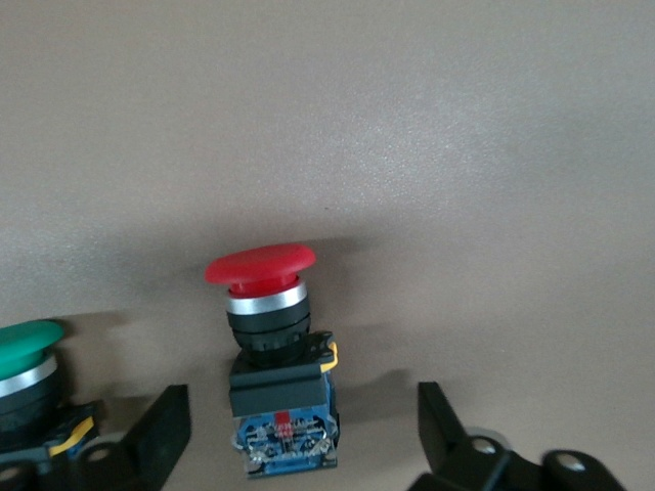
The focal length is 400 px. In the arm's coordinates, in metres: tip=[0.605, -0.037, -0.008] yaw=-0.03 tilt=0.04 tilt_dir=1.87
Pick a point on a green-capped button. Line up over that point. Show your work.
Green-capped button: pixel (24, 342)
Where the gripper would land: (303, 391)
Offset right in the image ≈ -0.101 m
Offset up in the image ≈ 0.027 m
Image right, in the arm's axes = (cos(yaw), sin(yaw)) = (cos(-0.03), sin(-0.03)) = (1.000, -0.030)
Image up, in the arm's axes = (-sin(yaw), cos(yaw)) = (0.030, 1.000)
Move = offset right × image right + offset up × image up = -0.101 × (1.000, -0.030) + 0.027 × (0.030, 1.000) = (-0.100, 0.030) m
Goal = tip + move = (0.605, -0.037) + (-0.100, 0.030) = (0.505, -0.007) m
Distance to move = √((-0.100)² + 0.030²) = 0.104 m
Lined up already (within 0.02 m)? 0.104 ≥ 0.02, so no
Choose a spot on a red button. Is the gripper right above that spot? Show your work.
Red button: pixel (260, 271)
Where the gripper would land: (303, 391)
Offset right in the image ≈ -0.013 m
Offset up in the image ≈ 0.054 m
Image right, in the arm's axes = (cos(yaw), sin(yaw)) = (cos(-0.03), sin(-0.03)) = (1.000, -0.030)
Image up, in the arm's axes = (-sin(yaw), cos(yaw)) = (0.030, 1.000)
Move = offset right × image right + offset up × image up = -0.013 × (1.000, -0.030) + 0.054 × (0.030, 1.000) = (-0.011, 0.054) m
Goal = tip + move = (0.605, -0.037) + (-0.011, 0.054) = (0.594, 0.017) m
Distance to move = √((-0.011)² + 0.054²) = 0.055 m
Lined up (within 0.02 m)? 0.055 ≥ 0.02, so no
